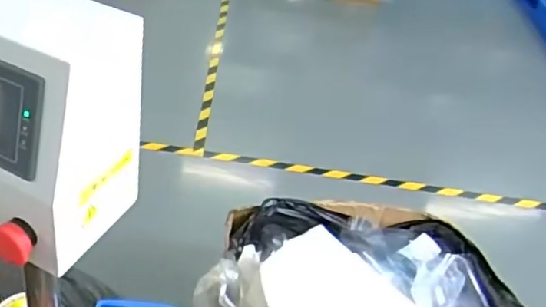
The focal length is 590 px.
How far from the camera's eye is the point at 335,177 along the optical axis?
7.722ft

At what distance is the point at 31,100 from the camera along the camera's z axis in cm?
40.9

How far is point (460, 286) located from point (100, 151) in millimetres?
977

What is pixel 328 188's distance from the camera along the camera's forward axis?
234.4cm

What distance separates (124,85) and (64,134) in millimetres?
82

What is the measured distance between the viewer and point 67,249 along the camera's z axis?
0.481 m

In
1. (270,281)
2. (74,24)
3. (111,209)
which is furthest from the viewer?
(270,281)

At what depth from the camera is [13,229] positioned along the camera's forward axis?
460mm

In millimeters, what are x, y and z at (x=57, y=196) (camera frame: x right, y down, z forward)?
(-166, 34, 441)

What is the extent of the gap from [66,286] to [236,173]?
105.3cm

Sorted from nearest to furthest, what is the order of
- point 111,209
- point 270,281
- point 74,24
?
1. point 74,24
2. point 111,209
3. point 270,281

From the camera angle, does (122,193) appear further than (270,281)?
No

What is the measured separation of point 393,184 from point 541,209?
22.68 inches

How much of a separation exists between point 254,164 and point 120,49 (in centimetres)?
189.6

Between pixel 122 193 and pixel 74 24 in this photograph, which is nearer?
pixel 74 24

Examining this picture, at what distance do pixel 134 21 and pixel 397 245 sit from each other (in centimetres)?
105.6

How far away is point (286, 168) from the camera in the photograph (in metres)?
2.346

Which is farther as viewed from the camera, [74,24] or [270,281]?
[270,281]

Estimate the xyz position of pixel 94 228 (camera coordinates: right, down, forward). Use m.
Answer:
(-0.158, 0.066, 0.510)

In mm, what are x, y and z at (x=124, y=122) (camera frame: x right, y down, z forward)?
(-130, -27, 504)

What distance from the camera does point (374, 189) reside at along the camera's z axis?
7.678 feet

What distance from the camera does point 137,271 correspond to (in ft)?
5.752

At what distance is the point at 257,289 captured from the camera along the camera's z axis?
1119 millimetres
